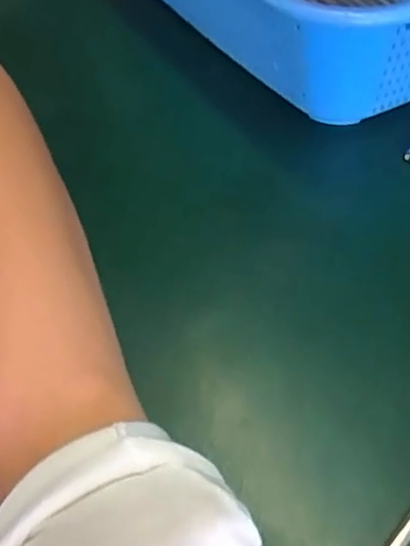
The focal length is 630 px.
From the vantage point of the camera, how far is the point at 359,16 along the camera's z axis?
0.812ft

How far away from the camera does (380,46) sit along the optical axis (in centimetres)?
26.9

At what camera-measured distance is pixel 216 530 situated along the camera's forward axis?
15.8 centimetres

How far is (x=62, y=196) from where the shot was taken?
0.858 feet

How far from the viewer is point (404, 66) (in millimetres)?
293

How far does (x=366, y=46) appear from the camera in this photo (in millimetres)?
267

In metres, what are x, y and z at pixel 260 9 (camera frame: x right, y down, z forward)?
(0.025, -0.118, 0.280)

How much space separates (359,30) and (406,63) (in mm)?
49

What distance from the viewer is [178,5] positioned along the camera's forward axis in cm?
35.9

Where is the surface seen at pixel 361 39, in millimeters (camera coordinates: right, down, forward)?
(66, -99, 262)

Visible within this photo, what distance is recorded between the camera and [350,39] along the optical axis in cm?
26.3

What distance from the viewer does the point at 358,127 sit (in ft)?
1.07

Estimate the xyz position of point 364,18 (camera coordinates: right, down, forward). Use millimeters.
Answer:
(64, -102, 248)
